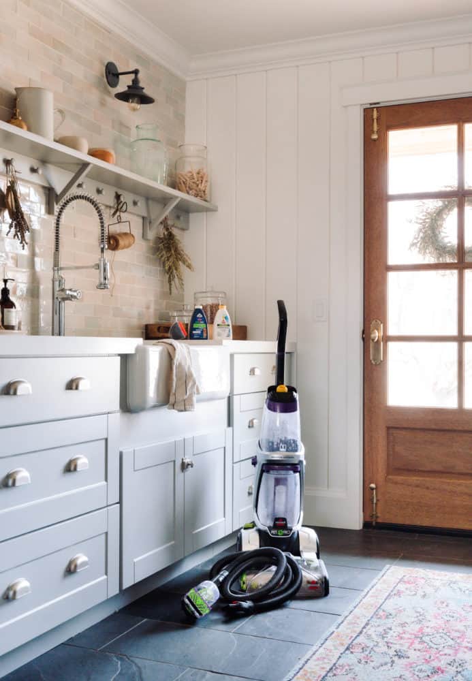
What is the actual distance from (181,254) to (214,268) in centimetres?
24

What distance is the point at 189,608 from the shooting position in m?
2.38

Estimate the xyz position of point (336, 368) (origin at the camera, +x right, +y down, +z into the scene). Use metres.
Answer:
(0.52, 0.14, 3.77)

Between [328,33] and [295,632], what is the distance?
114 inches

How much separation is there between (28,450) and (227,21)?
2536 mm

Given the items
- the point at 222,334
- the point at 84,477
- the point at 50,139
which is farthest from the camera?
the point at 222,334

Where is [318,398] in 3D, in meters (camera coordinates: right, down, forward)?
(0.43, 0.30, 3.80)

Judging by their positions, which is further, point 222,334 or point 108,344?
point 222,334

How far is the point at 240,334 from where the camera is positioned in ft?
12.6

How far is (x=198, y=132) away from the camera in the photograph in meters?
4.12

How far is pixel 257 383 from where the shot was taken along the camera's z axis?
11.5 ft

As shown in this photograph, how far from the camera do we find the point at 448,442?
3.59 metres

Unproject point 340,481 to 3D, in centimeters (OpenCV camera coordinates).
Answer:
(54, 72, 375)

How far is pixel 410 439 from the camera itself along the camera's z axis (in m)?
3.66

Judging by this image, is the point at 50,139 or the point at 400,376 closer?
the point at 50,139

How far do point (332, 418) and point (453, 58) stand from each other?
1.89m

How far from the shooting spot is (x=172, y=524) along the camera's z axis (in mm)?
2715

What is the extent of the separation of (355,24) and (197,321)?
1.70 meters

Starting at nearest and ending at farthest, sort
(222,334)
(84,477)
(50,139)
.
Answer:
(84,477) → (50,139) → (222,334)

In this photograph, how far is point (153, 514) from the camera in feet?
8.48

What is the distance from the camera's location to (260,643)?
2227 mm

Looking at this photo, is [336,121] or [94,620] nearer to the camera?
[94,620]

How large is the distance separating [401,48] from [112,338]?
7.63ft
